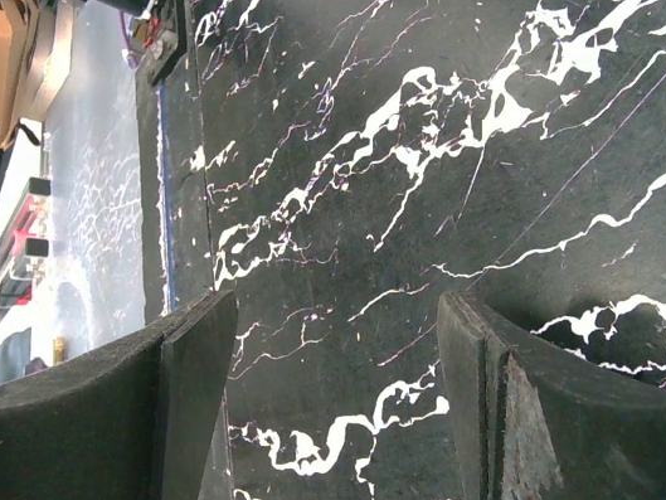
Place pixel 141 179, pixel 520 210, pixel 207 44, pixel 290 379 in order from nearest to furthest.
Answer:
1. pixel 520 210
2. pixel 290 379
3. pixel 207 44
4. pixel 141 179

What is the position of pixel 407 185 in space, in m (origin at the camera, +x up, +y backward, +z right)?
(0.030, -0.233, 0.035)

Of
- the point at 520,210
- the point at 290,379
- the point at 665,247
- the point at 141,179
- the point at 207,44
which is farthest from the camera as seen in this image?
the point at 141,179

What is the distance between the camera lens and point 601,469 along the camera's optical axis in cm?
5.6

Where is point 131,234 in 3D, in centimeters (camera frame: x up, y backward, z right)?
(1.5, -50.7, -20.2)

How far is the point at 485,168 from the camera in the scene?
0.202 meters

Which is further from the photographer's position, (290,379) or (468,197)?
(290,379)

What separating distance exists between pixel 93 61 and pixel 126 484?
758mm

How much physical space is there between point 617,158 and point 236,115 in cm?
27.6

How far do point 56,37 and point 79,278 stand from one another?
17.37 inches

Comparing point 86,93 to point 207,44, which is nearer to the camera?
point 207,44

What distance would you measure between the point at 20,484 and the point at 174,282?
0.373m

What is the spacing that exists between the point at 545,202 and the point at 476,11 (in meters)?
0.095

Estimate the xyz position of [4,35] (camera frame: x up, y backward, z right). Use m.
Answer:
(0.313, -0.741, -0.480)

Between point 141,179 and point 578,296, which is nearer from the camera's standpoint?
point 578,296

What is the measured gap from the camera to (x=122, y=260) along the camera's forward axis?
20.45 inches

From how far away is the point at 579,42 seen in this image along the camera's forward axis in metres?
0.176

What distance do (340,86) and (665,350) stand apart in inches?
8.15

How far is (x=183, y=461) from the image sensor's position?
0.108 metres

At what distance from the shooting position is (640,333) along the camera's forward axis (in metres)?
0.151

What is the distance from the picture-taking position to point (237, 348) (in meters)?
0.332

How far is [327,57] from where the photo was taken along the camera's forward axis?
0.291m

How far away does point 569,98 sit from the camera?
177mm
